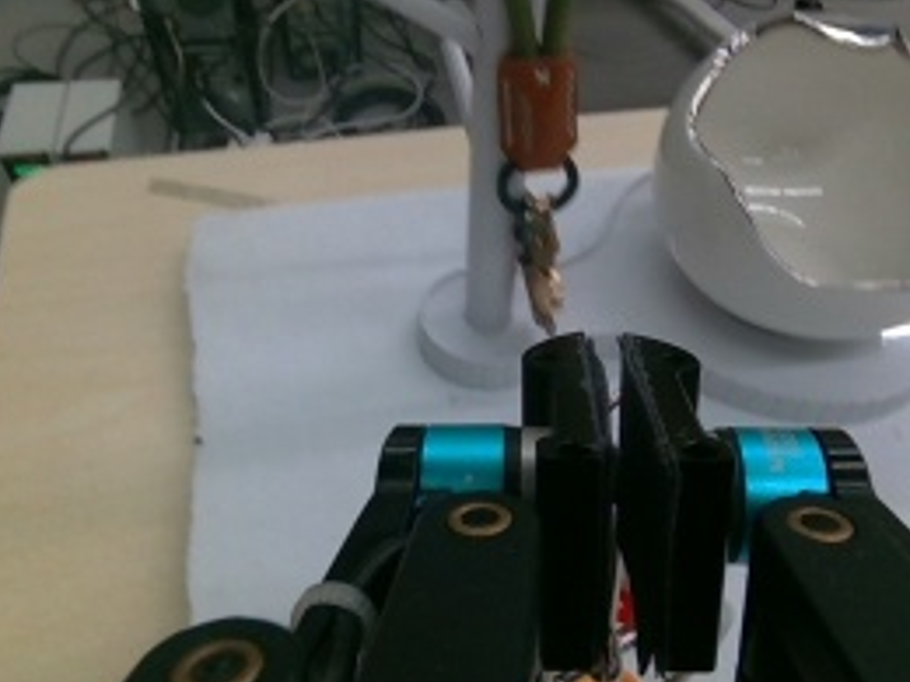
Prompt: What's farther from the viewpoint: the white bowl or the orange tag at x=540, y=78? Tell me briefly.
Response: The white bowl lies farther out.

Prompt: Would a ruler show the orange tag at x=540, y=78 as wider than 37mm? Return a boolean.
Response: False

